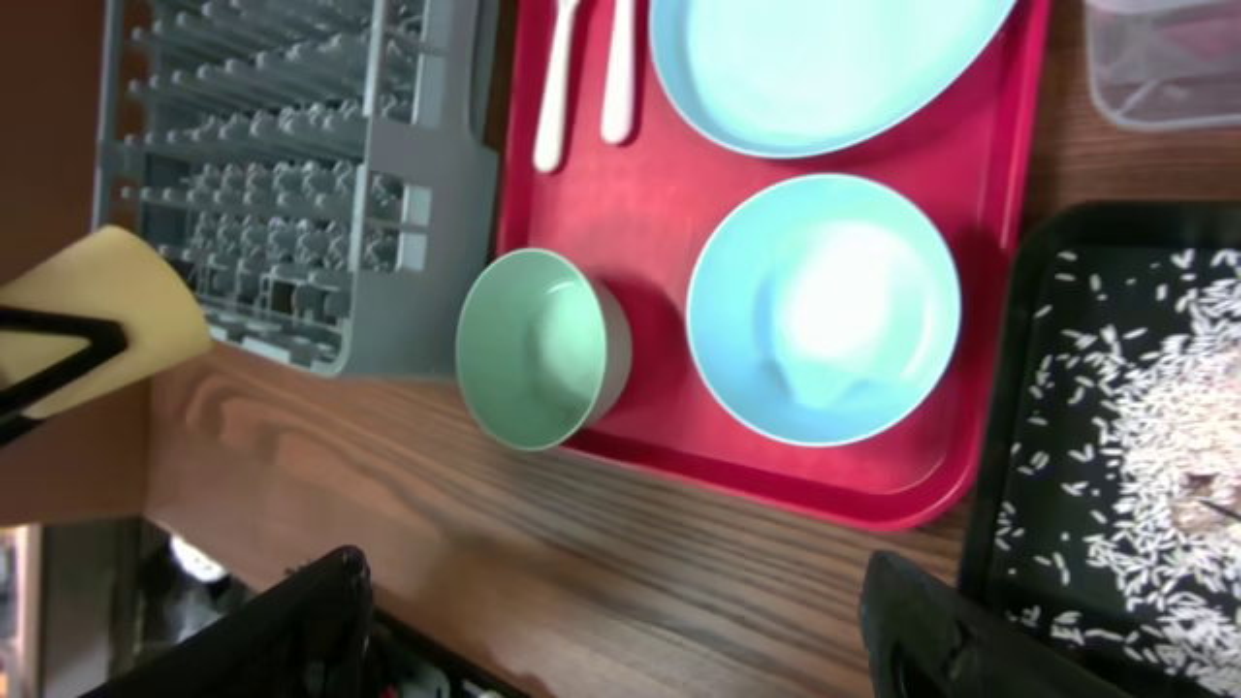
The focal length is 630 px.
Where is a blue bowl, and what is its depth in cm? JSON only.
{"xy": [825, 284], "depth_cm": 31.1}
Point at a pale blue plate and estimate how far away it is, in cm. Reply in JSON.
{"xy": [795, 76], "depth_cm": 32.3}
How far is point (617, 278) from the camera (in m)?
0.389
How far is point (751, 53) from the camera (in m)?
0.337
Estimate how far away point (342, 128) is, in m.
0.495
